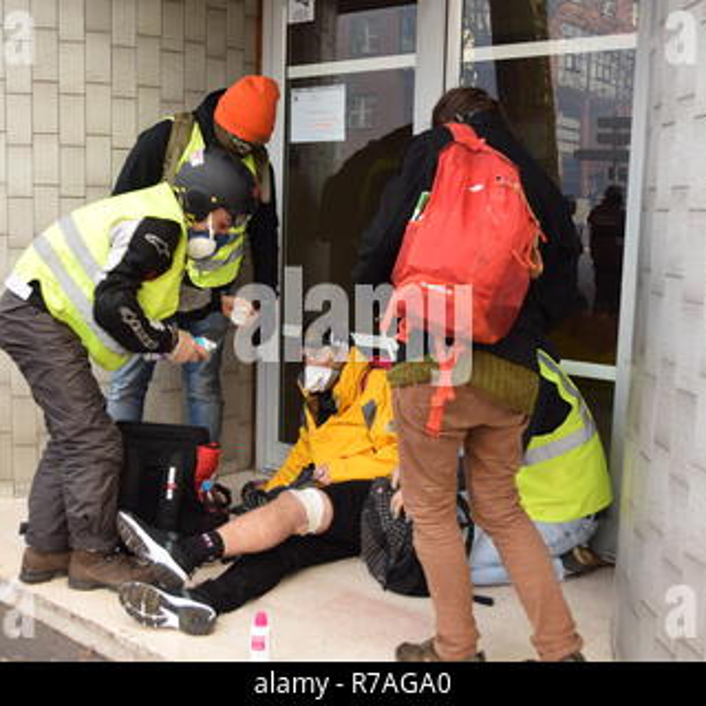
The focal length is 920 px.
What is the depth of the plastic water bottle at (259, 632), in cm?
260.5
